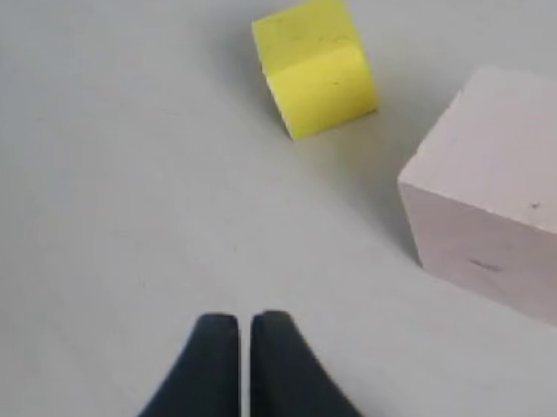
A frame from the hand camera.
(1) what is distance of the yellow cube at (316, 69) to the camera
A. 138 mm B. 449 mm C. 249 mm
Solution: B
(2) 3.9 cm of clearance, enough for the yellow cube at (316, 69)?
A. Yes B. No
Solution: B
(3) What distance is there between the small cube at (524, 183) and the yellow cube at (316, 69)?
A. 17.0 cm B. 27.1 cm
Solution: A
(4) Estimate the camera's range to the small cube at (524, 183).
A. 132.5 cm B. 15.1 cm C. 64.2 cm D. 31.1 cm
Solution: D
